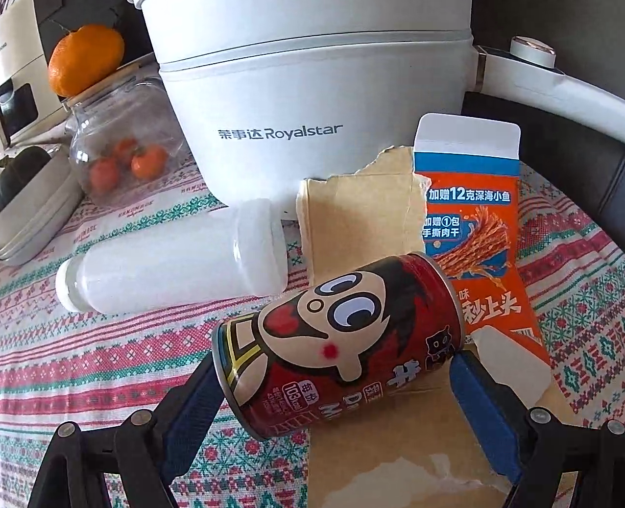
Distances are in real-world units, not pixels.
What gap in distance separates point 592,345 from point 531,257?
0.070 metres

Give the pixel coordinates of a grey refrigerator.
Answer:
(584, 1)

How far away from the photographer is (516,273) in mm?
138

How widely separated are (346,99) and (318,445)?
0.151 meters

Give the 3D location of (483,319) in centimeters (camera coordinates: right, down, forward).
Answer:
(8.3, 3.1, 12.9)

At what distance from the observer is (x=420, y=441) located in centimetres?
10.1

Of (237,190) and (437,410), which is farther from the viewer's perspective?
(237,190)

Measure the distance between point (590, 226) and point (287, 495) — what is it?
28.1cm

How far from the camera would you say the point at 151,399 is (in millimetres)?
131

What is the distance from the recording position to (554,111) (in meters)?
0.143

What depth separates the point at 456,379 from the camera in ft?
0.308

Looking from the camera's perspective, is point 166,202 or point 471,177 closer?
point 471,177

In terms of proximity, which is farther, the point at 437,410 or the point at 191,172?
the point at 191,172

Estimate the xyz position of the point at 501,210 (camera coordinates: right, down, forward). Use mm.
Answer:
(95, -24, 131)

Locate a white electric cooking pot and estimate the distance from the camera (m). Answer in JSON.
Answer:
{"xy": [309, 74], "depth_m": 0.113}

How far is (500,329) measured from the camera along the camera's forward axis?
12.2 cm

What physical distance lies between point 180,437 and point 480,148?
167mm

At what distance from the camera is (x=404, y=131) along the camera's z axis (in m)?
0.139

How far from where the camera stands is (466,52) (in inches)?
4.98
